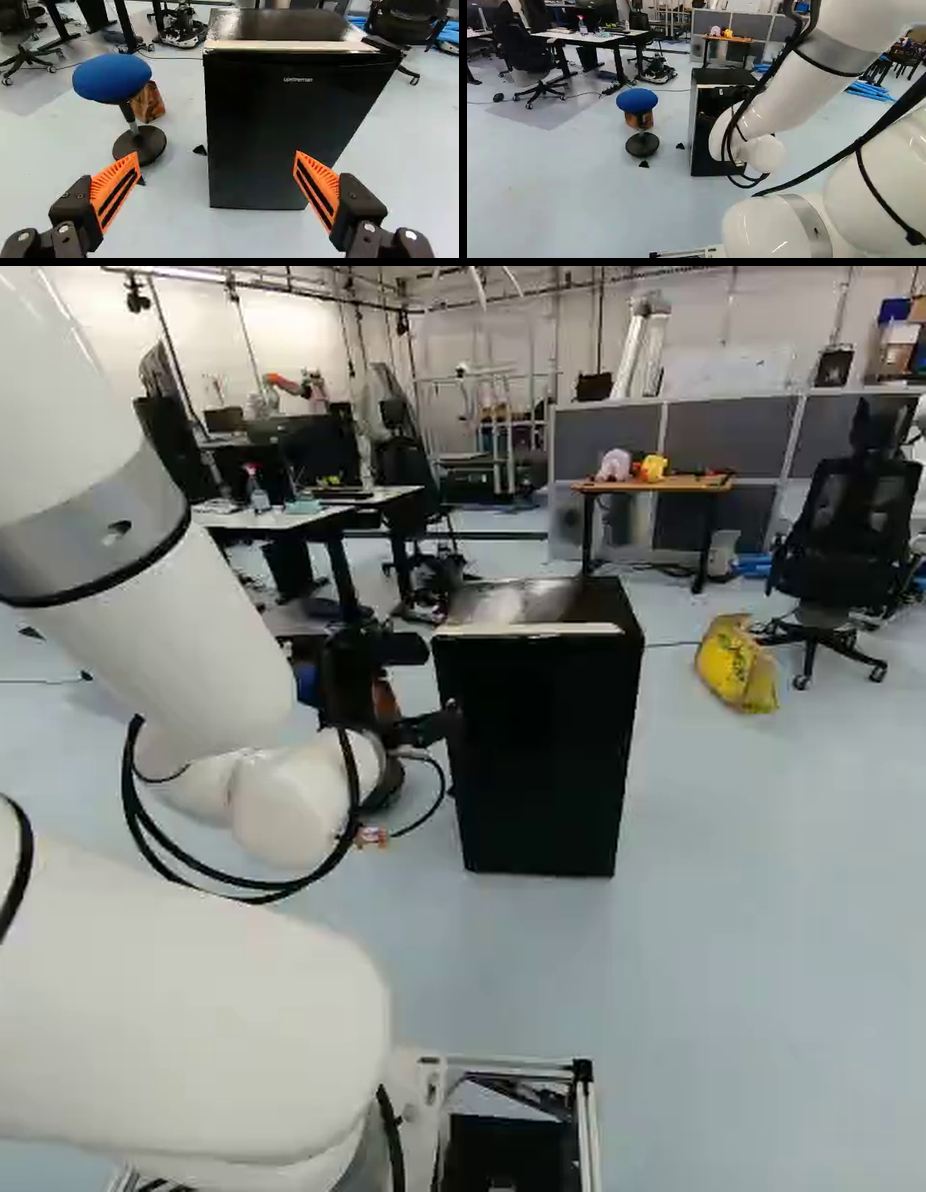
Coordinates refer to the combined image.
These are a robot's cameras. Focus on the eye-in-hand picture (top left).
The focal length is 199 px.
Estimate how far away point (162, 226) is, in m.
0.886
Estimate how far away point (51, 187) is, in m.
1.023
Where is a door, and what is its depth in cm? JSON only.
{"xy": [252, 127], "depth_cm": 58.9}
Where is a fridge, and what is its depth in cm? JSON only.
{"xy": [281, 23], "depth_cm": 60.5}
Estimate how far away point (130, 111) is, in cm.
95.9
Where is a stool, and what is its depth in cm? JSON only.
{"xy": [113, 77], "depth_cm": 76.9}
